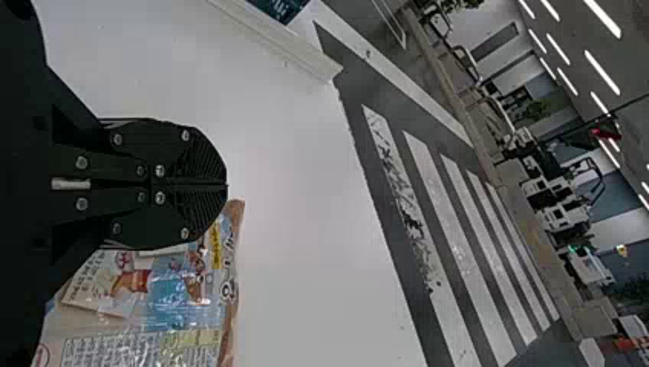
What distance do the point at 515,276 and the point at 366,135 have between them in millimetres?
2899

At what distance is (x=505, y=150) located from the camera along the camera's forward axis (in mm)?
6417

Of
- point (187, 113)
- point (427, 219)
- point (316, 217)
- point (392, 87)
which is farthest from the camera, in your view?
point (392, 87)

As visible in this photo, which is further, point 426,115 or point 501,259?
point 426,115

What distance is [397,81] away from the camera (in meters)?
4.276

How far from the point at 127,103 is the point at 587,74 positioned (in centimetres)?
1042.9

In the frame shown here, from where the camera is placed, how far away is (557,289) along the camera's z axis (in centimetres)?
545.8

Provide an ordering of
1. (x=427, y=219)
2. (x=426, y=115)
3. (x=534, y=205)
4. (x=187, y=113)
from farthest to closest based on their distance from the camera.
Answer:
(x=534, y=205) > (x=426, y=115) > (x=427, y=219) > (x=187, y=113)

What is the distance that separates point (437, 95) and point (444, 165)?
2311 millimetres

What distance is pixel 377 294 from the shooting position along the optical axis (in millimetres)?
454

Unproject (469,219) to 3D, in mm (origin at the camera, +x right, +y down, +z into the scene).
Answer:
(1589, 427, 3781)

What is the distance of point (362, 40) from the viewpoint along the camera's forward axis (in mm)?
3934

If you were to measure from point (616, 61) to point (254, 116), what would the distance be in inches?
315.59

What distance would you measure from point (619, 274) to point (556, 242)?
181.93 inches

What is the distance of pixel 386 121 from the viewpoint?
3202 mm

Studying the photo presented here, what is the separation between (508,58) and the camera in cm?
1138.9

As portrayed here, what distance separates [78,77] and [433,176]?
3.507 metres

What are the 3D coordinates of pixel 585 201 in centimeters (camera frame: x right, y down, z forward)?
(651.1, 48.5, 838.9)

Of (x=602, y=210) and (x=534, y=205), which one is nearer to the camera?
(x=534, y=205)

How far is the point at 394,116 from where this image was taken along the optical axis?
346.7cm

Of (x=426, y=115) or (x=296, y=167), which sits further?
(x=426, y=115)

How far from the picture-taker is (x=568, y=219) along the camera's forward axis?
25.422ft

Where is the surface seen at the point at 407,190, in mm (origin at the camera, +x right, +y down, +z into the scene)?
(657, 70, 2798)
